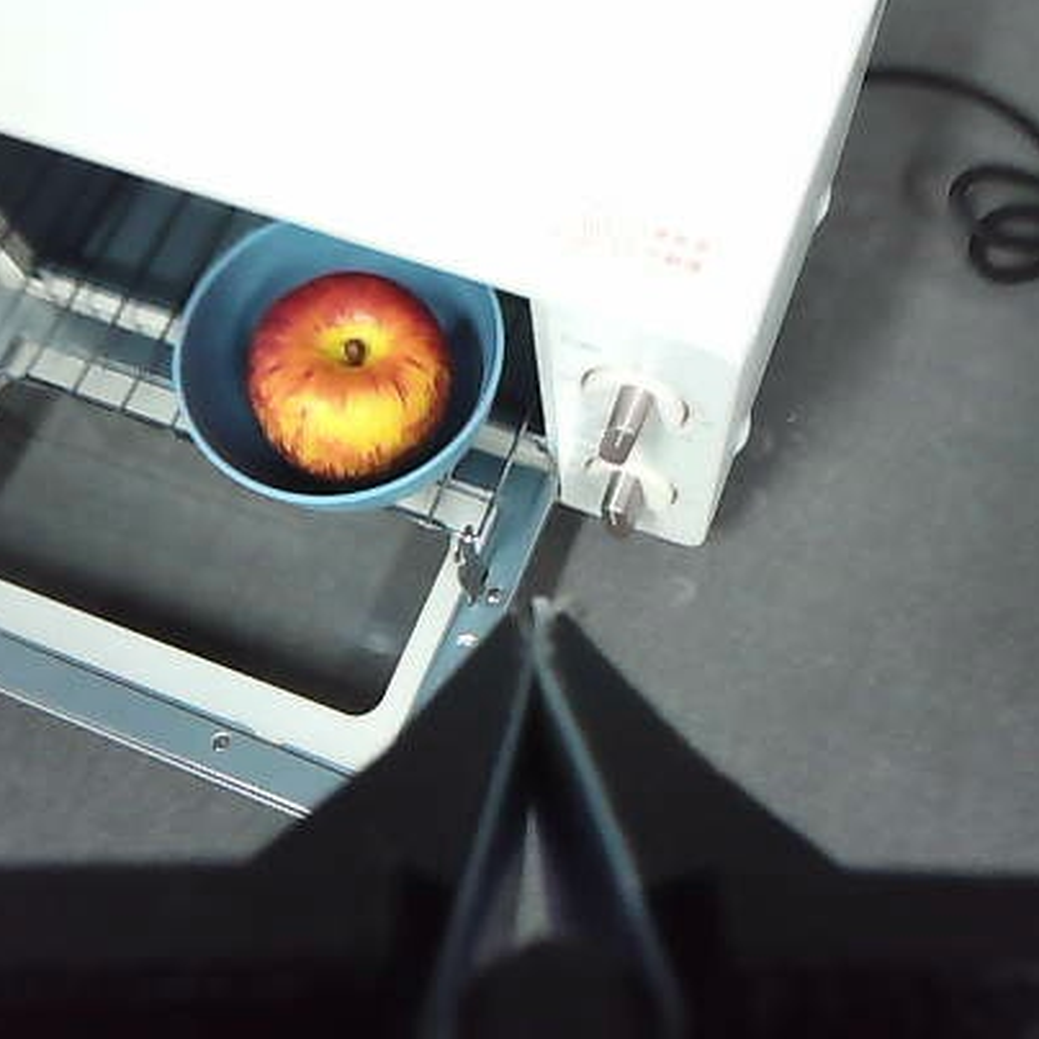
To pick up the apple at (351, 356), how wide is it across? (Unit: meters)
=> Roughly 0.071 meters.
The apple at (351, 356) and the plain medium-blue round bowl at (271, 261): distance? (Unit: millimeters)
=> The distance is about 63 millimeters.
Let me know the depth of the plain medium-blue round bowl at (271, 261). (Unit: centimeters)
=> That's 43.9 centimeters.
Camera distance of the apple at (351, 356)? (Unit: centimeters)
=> Maybe 40.3 centimeters.
